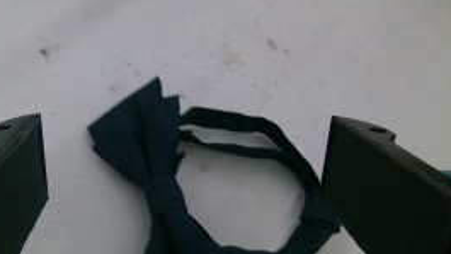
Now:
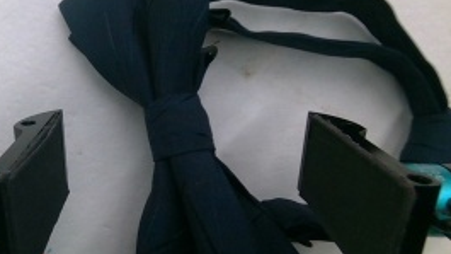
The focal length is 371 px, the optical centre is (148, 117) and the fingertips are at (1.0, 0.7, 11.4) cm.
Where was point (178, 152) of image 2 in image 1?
[166, 209]
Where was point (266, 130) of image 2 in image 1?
[218, 204]
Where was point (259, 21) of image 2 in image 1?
[209, 137]
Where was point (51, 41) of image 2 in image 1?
[81, 149]
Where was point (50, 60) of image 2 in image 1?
[79, 161]
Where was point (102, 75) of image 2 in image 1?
[115, 168]
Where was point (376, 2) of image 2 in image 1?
[274, 127]
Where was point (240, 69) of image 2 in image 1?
[200, 166]
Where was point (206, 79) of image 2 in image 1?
[180, 169]
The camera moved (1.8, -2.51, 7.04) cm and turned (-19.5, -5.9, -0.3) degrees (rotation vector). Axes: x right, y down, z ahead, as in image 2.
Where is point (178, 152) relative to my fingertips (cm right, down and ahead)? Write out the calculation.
Match in image 1: (166, 209)
Lens distortion: small
With the camera's turn undone = (166, 209) rotated by (19.5, 5.9, 0.3) degrees = (204, 81)
Parallax in y = 81 - 152 = -71 px
Pixels from centre = 81 - 117 = -36 px
Depth = (focal length · move down - pixels from centre · move ahead) / parallax = (371 · (-2.51) - (-36) · 7.04) / (-71) = (-931.21 - (-253.44)) / (-71) = -677.77 / (-71) = 9.5 cm
Right of the camera = (x - centre x) · depth / focal length = (178 - 148) · 9.5 / 371 = 0.8 cm
Down from the camera = (y - centre y) · depth / focal length = (152 - 117) · 9.5 / 371 = 0.9 cm
Offset = (right, down, depth) - fingertips = (0.8, 0.9, 9.5) - (1.0, 0.7, 11.4) = (-0.2, 0.2, -1.9) cm
Between the fingers? yes
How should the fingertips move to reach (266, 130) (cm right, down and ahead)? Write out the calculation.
Match in image 1: (218, 204)
Lens distortion: small
With the camera's turn undone = (218, 204) rotated by (19.5, 5.9, 0.3) degrees = (257, 77)
Parallax in y = 77 - 130 = -53 px
Pixels from centre = 77 - 117 = -40 px
Depth = (focal length · move down - pixels from centre · move ahead) / parallax = (371 · (-2.51) - (-40) · 7.04) / (-53) = (-931.21 - (-281.6)) / (-53) = -649.61 / (-53) = 12.3 cm
Right of the camera = (x - centre x) · depth / focal length = (266 - 148) · 12.3 / 371 = 3.9 cm
Down from the camera = (y - centre y) · depth / focal length = (130 - 117) · 12.3 / 371 = 0.4 cm
Offset = (right, down, depth) - fingertips = (3.9, 0.4, 12.3) - (1.0, 0.7, 11.4) = (2.9, -0.3, 0.9) cm
Between the fingers? maybe
